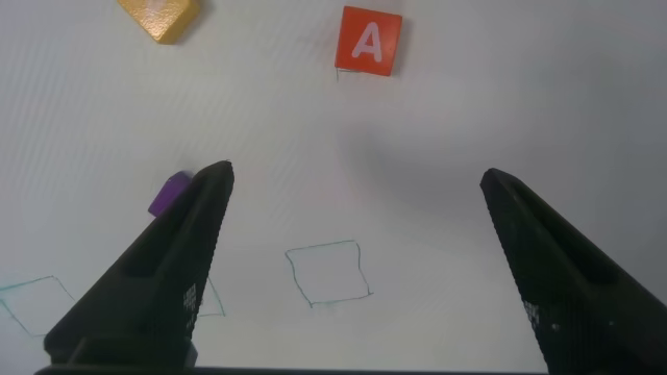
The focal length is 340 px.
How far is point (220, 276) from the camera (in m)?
0.24
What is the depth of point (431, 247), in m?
0.23
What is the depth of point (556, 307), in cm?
8.4
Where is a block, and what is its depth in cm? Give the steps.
Position in the image: (369, 34)
Edge pixels: (339, 36), (396, 46)
Span in pixels = √((396 − 339)² + (46 − 36)²) = 58 px
Actual span ≈ 3.0 cm
Distance from the camera = focal length × actual span ÷ span in pixels = 340 × 3.0 ÷ 58 = 17.6 cm
